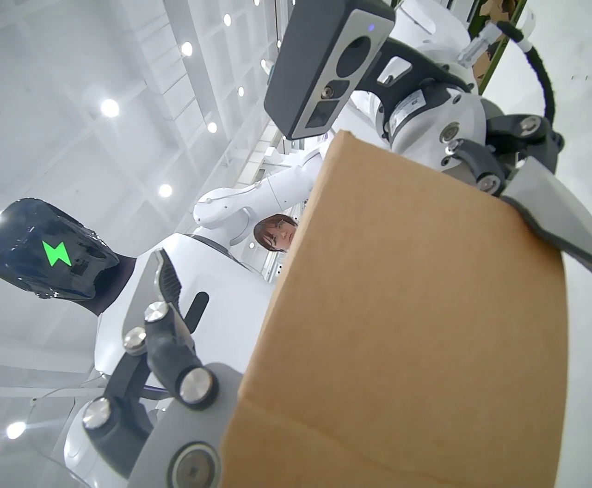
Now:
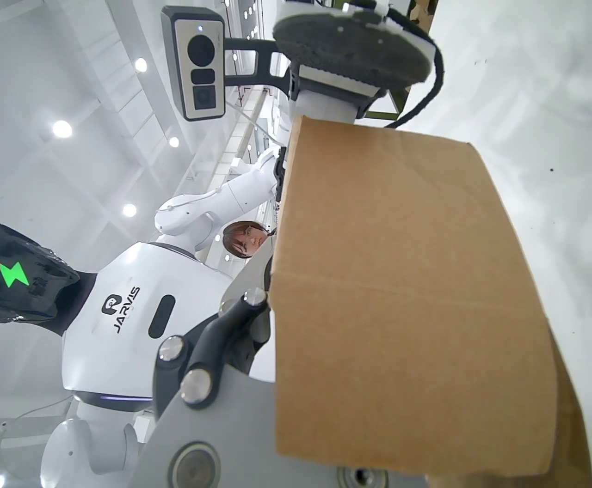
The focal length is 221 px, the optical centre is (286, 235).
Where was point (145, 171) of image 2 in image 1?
[183, 154]
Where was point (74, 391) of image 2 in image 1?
[104, 374]
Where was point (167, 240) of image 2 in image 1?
[204, 233]
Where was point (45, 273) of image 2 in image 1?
[87, 254]
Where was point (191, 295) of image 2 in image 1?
[224, 294]
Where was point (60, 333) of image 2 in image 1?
[96, 314]
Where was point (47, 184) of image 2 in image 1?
[93, 159]
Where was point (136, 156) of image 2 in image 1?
[175, 139]
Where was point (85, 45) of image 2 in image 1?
[135, 27]
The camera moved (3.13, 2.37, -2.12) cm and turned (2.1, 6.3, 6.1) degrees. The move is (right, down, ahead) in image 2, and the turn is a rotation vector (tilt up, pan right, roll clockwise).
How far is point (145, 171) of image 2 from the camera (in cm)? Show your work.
Same point in image 1: (183, 154)
Lens distortion: small
Without the rotation = (183, 154) rotated by (-2.1, -6.3, -6.1) degrees = (145, 172)
Disparity in y = 172 - 171 = 1 px, too small to triangulate
Depth ≈ 431.1 cm
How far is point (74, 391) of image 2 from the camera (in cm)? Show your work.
Same point in image 1: (104, 374)
Lens distortion: too large to triangulate
Depth ≈ 32.6 cm
